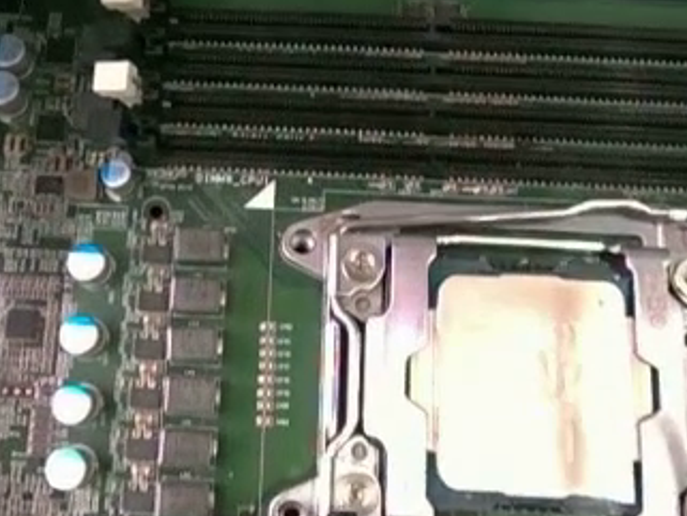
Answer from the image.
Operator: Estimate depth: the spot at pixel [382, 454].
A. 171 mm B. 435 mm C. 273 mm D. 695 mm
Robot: A
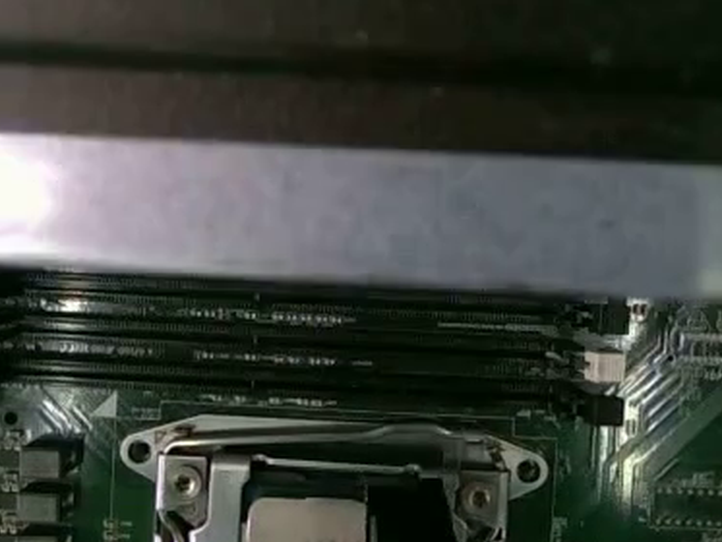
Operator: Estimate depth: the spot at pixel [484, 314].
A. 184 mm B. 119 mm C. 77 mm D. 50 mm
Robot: A
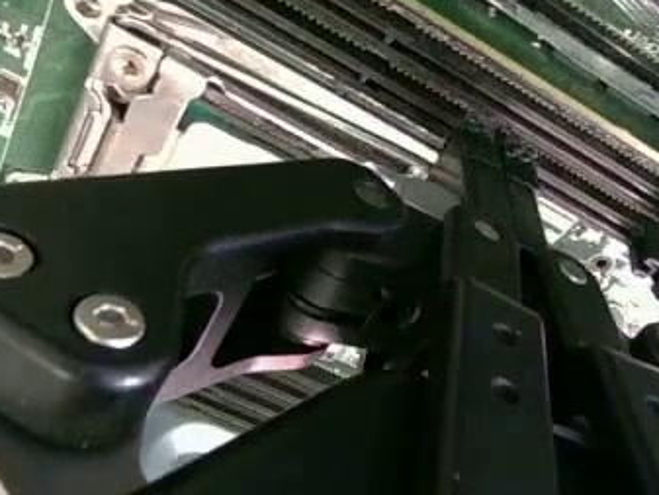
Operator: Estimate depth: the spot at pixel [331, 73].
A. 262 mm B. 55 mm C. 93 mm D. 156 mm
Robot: D
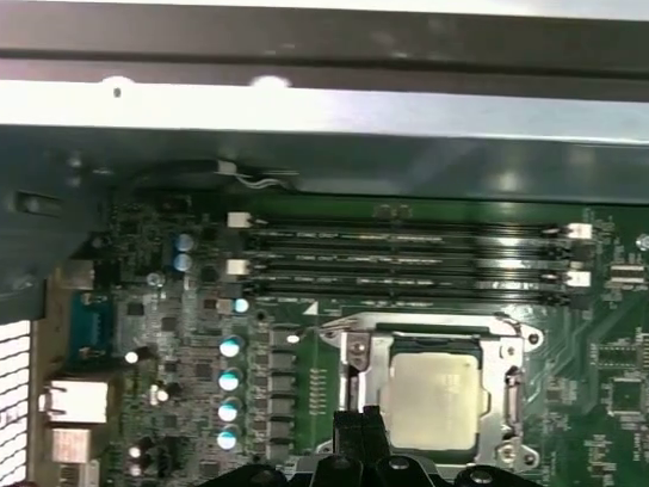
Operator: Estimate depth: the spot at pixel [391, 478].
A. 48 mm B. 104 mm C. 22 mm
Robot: B
